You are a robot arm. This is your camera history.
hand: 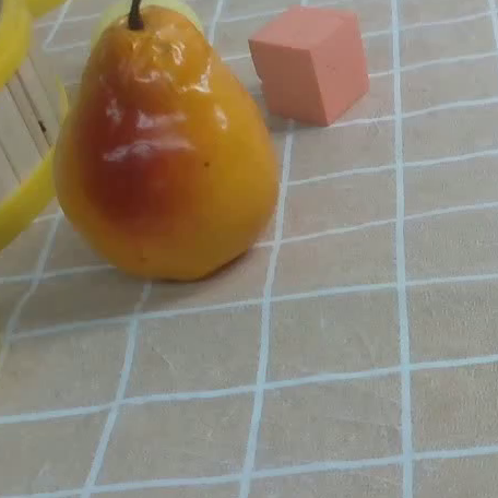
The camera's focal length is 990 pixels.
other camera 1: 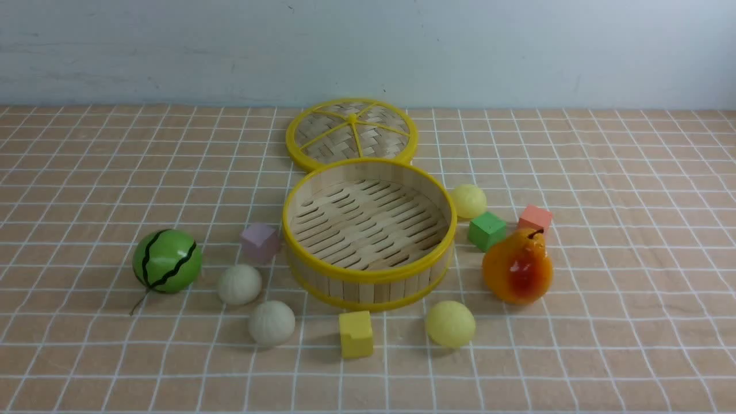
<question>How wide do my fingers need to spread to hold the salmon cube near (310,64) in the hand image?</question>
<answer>~4.7 centimetres</answer>
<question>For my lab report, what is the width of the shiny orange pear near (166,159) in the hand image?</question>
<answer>~7.4 centimetres</answer>
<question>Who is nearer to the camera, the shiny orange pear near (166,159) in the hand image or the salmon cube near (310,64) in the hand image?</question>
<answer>the shiny orange pear</answer>
